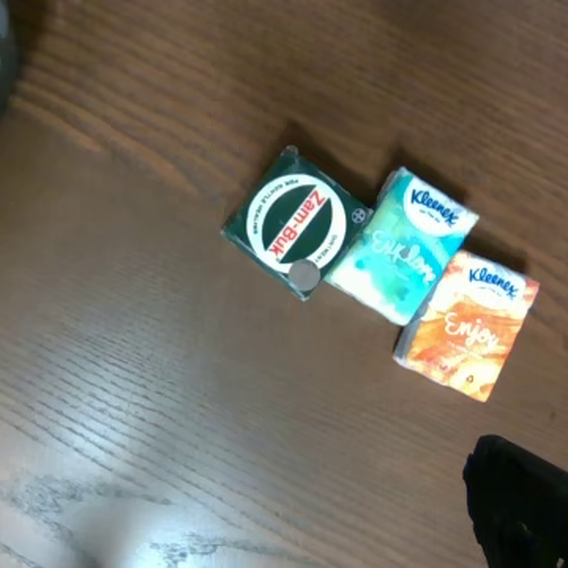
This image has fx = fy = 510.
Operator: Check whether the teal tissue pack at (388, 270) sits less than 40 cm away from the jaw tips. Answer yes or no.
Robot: Yes.
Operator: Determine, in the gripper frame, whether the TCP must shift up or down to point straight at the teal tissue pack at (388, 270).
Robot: Down.
